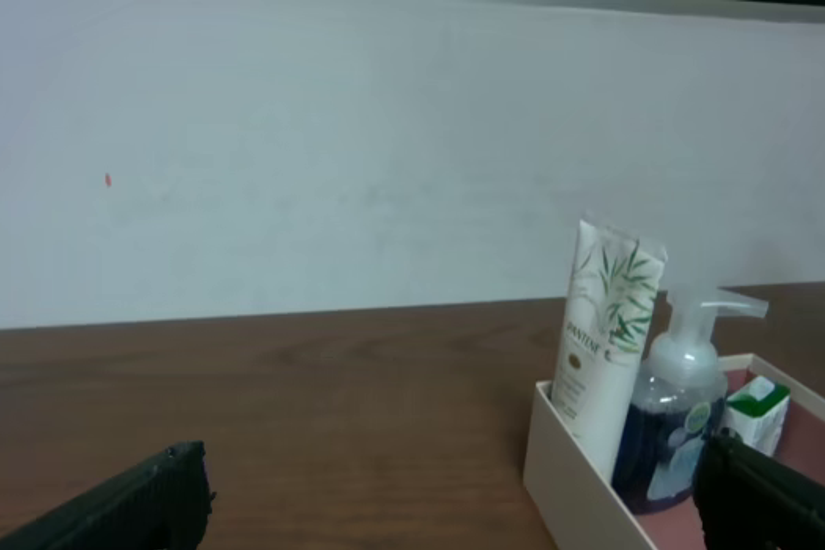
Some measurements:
(1) Measure the gap from the fingertips to the bottle near 681,385.
A: 51.2 cm
B: 28.3 cm
Solution: B: 28.3 cm
